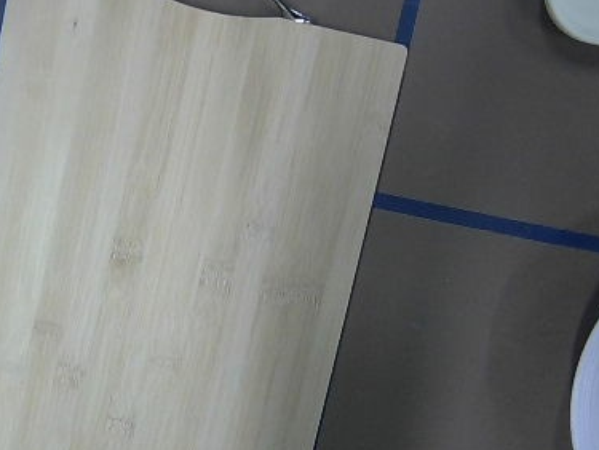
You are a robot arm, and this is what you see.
Say the depth of the spot at pixel <29, 168>. 44.1 centimeters
Say the depth of the spot at pixel <320, 375>. 47.0 centimeters
Say the depth of the spot at pixel <34, 241>. 44.5 centimeters
Say the depth of the spot at pixel <184, 442>. 46.6 centimeters
Say the depth of the spot at pixel <2, 0>. 43.7 centimeters
